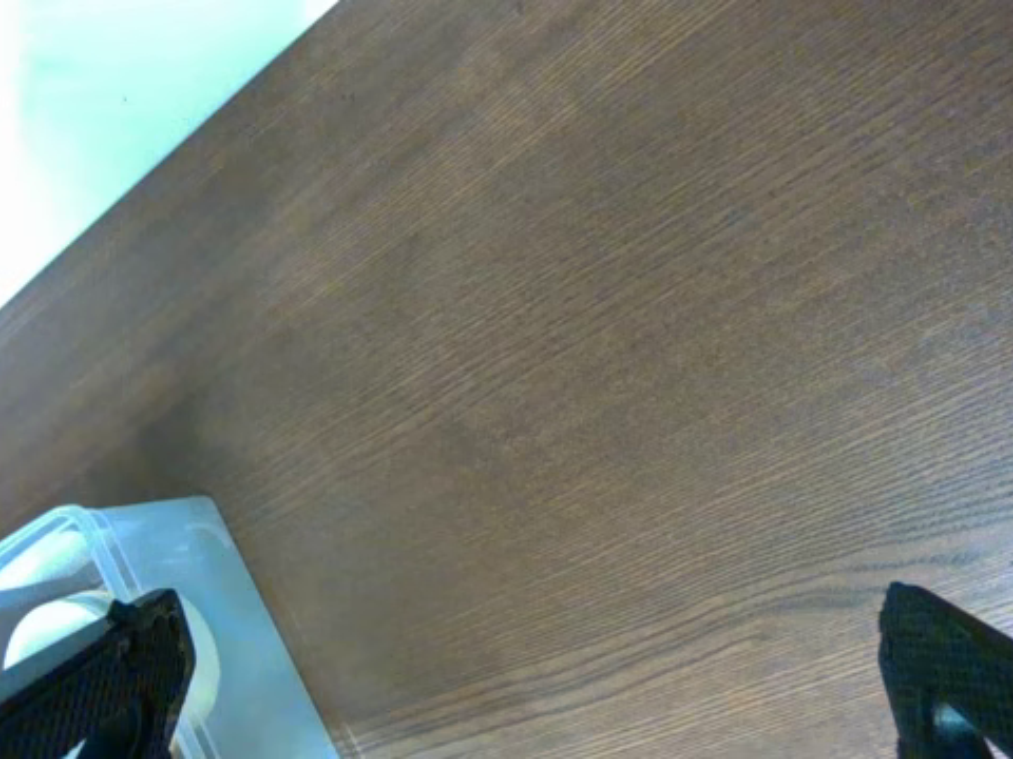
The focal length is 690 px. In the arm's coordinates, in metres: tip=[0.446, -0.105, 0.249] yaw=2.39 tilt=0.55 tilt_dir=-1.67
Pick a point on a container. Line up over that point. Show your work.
Container: at (125, 551)
Going straight down, the gripper lands at: (704, 448)
Gap right in the picture ≈ -0.291 m
Gap up in the picture ≈ -0.059 m
Picture right, in the arm's axes = (cos(yaw), sin(yaw)) = (cos(2.39), sin(2.39)) = (-0.731, 0.683)
Picture up, in the arm's axes = (-sin(yaw), cos(yaw)) = (-0.683, -0.731)
Move = gap right × picture right + gap up × picture up = -0.291 × (-0.731, 0.683) + (-0.059) × (-0.683, -0.731) = (0.253, -0.156) m
Goal = tip + move = (0.446, -0.105) + (0.253, -0.156) = (0.699, -0.261) m
Length of the move = √(0.253² + (-0.156)²) = 0.297 m
Lined up to begin with (within 0.02 m)? 0.297 ≥ 0.02, so no
